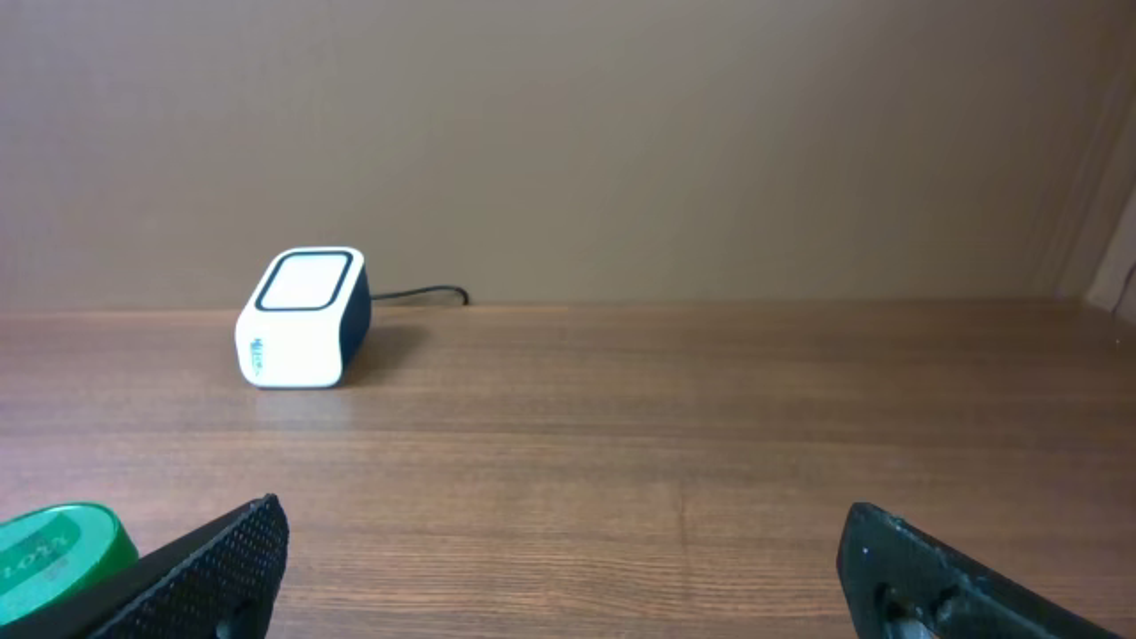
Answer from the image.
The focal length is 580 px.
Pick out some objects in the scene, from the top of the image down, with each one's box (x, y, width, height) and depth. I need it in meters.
white cube device: [234, 247, 137, 142]; 0.476 m
green round container: [0, 502, 138, 125]; 0.223 m

